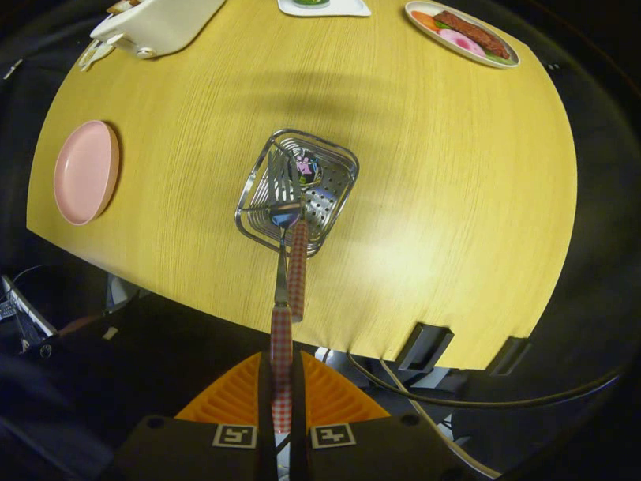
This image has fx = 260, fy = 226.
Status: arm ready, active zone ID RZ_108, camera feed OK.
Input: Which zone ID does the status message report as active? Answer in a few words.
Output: RZ_108
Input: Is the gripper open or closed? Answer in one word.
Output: Closed
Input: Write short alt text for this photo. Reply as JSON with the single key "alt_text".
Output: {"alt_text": "A gripper holding a utensil with a checkered handle over a metal basket on a wooden table, with dishes around it."}
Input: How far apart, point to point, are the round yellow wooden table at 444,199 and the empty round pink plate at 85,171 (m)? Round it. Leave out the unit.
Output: 0.58
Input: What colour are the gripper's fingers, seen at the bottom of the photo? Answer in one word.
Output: Orange
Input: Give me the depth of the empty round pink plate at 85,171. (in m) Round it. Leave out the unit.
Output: 0.31
